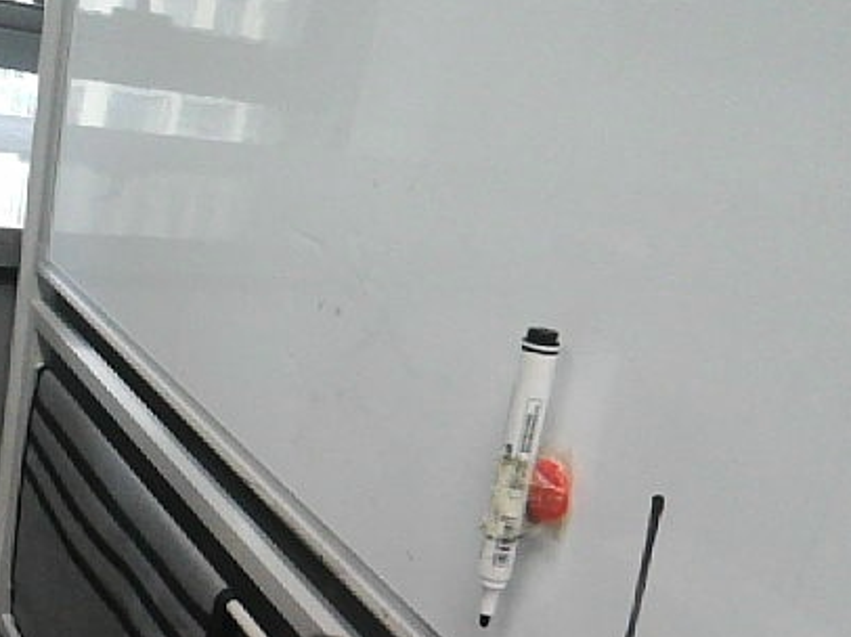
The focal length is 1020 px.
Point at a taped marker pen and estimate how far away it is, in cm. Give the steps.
Location: (506, 516)
Edge pixels: (482, 625), (543, 330)
Size in the image = sqrt((543 - 482)**2 + (625 - 330)**2) = 301 px
True size ~ 13.9 cm
Depth = focal length * true size / size in the image = 1020 * 13.9 / 301 = 47.1 cm
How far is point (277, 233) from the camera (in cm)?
62.4
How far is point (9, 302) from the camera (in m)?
1.052
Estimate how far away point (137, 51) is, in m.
0.788
